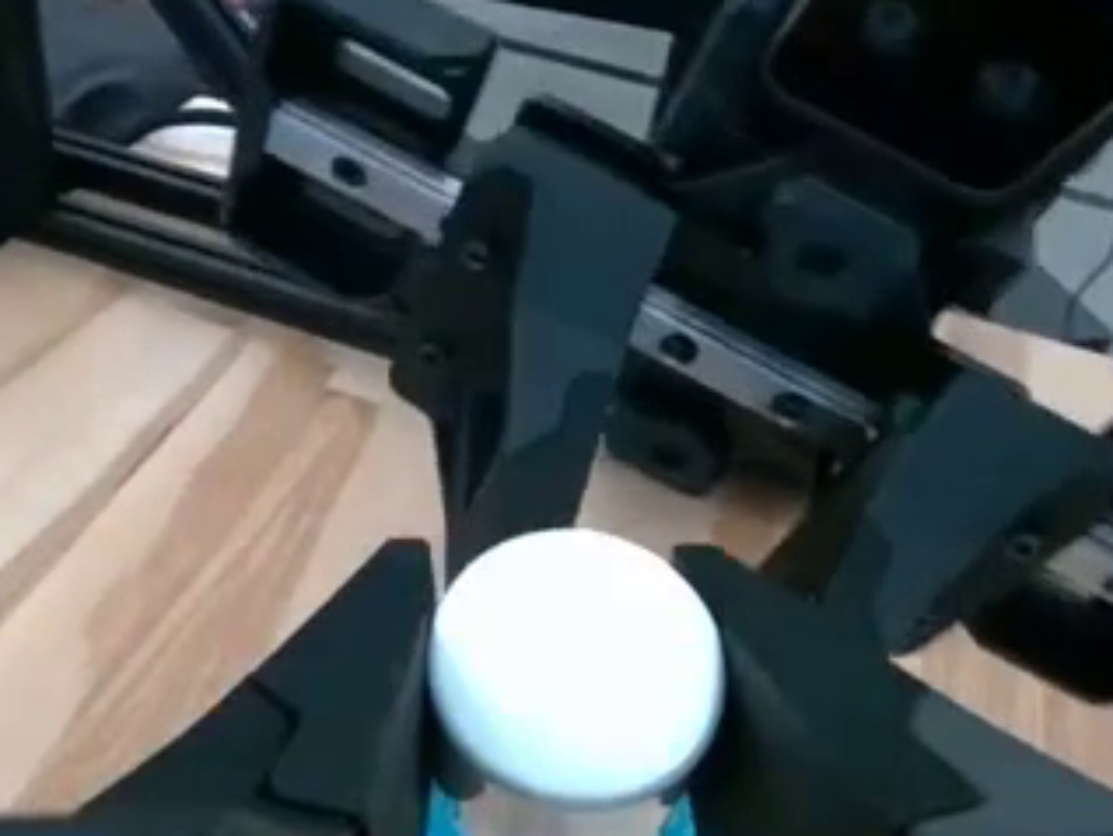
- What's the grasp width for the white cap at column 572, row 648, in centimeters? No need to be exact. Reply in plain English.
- A grasp on the white cap at column 572, row 648 requires a jaw opening of about 2 centimeters.
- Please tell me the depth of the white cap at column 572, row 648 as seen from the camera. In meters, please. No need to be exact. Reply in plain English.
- From the lens, the white cap at column 572, row 648 is about 0.08 meters away.
